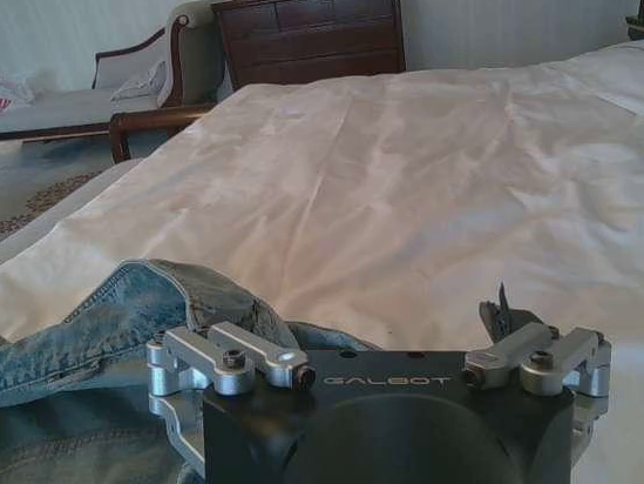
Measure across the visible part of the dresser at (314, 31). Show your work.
True span ≈ 113.1 cm
Edge pixels: (223, 42), (401, 22)
Span in the image = √((401 − 223)² + (42 − 22)²) = 179 px
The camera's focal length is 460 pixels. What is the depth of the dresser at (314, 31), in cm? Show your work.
Distance = focal length × true span / span in the image = 460 × 113.1 / 179 = 290.6 cm
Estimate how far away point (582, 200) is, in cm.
61.4
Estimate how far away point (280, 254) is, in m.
0.598
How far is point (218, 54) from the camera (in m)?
3.248
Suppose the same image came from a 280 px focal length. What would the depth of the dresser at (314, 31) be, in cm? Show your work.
Distance = focal length × true span / span in the image = 280 × 113.1 / 179 = 176.9 cm
